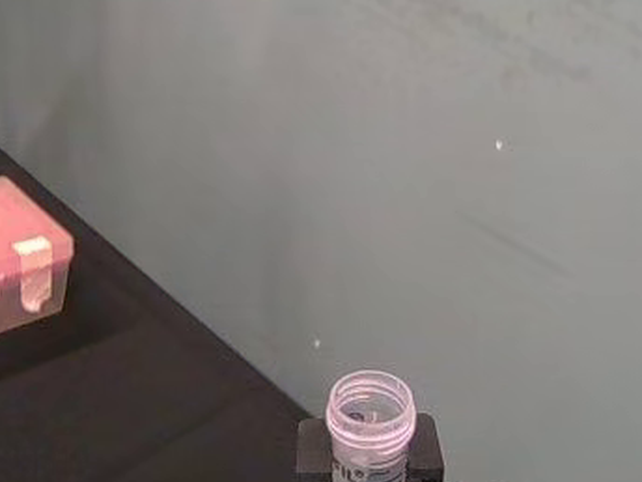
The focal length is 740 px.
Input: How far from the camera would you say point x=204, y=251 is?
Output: Approximately 1035 mm.
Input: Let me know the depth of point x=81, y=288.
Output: Close to 484 mm.
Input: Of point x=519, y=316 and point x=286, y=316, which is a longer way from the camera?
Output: Point x=286, y=316.
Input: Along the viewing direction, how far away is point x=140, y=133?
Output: The camera is 1049 mm from point x=140, y=133.
